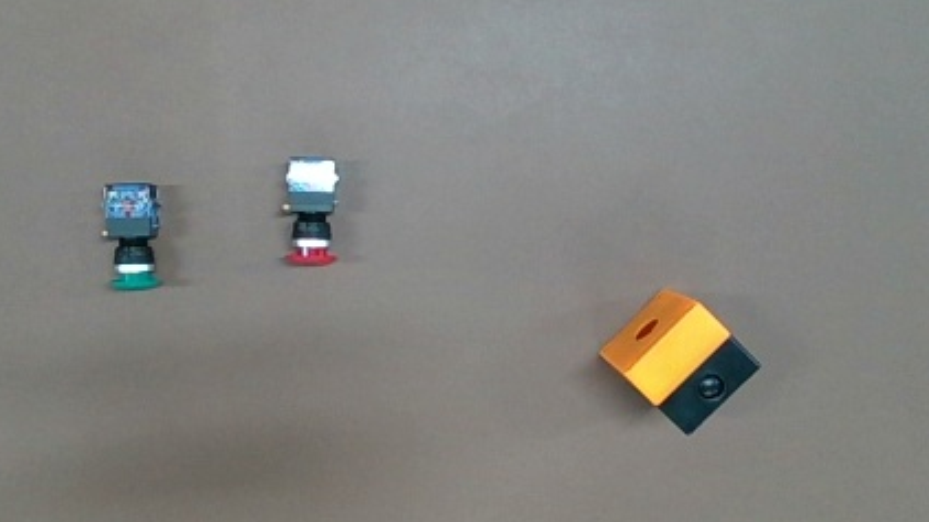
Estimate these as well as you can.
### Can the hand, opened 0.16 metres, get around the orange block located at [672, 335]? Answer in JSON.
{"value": true}

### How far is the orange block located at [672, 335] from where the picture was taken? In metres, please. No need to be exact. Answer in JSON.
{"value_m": 0.58}

